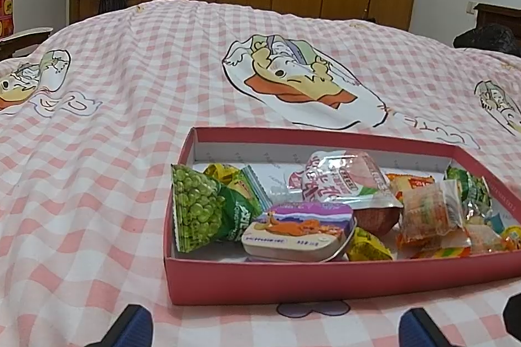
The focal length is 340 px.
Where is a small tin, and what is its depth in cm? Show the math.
Position in the image: (292, 231)
Edges: (244, 232), (352, 232)
Span in pixels = 352 - 244 = 108 px
True span ~ 6.0 cm
Distance = focal length * true span / span in pixels = 340 * 6.0 / 108 = 18.9 cm
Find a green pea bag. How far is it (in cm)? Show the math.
Position in the image: (209, 211)
Edges: (173, 208), (252, 205)
Span in pixels = sqrt((252 - 173)**2 + (208 - 205)**2) = 79 px
True span ~ 4.8 cm
Distance = focal length * true span / span in pixels = 340 * 4.8 / 79 = 20.7 cm
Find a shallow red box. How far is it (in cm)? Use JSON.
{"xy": [194, 281], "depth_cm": 15.6}
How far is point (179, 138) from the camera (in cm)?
33.0
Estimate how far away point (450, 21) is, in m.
1.919
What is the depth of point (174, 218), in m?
0.189
